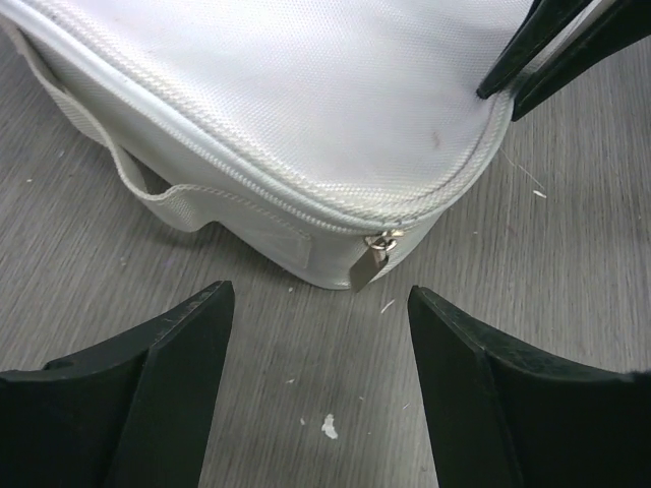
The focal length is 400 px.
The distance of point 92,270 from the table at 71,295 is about 1.4 cm.
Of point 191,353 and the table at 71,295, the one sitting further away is the table at 71,295.
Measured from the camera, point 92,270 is 19.6 cm away.
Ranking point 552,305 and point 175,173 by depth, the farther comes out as point 552,305.
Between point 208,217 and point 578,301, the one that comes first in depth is point 208,217.
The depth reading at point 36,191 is 20.9 cm.
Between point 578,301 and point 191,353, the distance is 21.0 cm.
